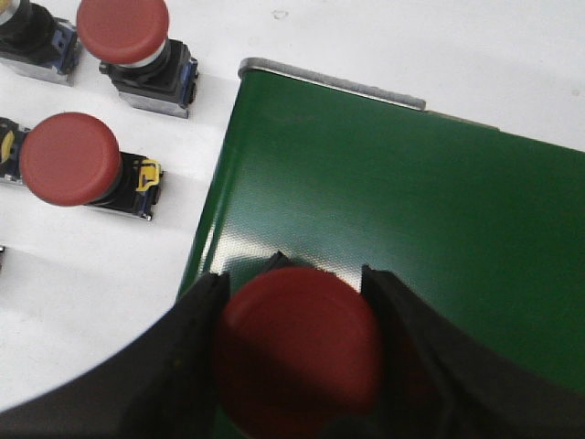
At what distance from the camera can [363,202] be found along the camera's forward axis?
7.17 inches

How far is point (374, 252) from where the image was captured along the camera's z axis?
0.588ft

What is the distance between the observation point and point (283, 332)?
0.323 feet

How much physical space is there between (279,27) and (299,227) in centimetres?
14.4

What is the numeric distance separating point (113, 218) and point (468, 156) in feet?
0.601

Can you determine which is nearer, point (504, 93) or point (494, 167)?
point (494, 167)

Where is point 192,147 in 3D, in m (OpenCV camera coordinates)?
(-0.057, -0.029, 0.254)

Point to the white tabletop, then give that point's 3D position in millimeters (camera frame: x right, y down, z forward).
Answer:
(83, 265), at (-113, 36, 242)

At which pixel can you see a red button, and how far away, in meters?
(299, 349), 0.098 meters

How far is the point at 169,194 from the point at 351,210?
0.377 feet

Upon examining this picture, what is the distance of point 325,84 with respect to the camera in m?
0.189

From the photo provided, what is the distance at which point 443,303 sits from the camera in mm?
177

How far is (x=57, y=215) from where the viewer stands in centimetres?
24.6

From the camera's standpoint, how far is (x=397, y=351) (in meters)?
0.097

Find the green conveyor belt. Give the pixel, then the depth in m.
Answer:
(392,210), 0.182 m

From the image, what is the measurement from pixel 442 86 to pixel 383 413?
0.689 ft

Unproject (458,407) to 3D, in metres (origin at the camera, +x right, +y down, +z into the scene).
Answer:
(0.026, 0.033, 0.072)

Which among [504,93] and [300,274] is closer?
[300,274]

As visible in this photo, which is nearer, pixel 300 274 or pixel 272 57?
pixel 300 274

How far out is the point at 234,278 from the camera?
0.176 m
